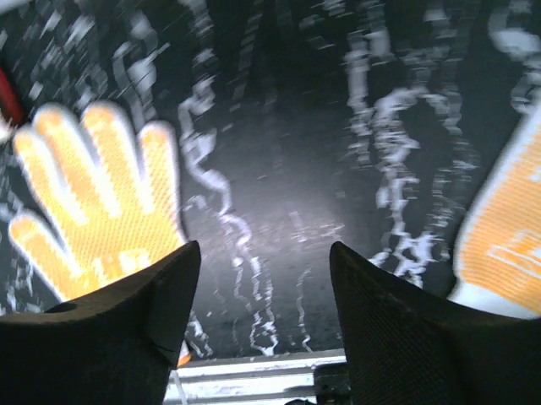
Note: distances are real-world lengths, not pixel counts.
From point column 412, row 210 to point column 220, row 263 it is 6.2 inches.
From point column 43, row 154 to point column 80, row 204 it is 1.7 inches.
From point column 467, row 310 to point column 276, row 350 it is 10.1 inches.
Seen from the camera, point column 80, row 204 lies at a depth of 10.0 inches.
Point column 276, row 350 appears at a camera distance of 11.9 inches.
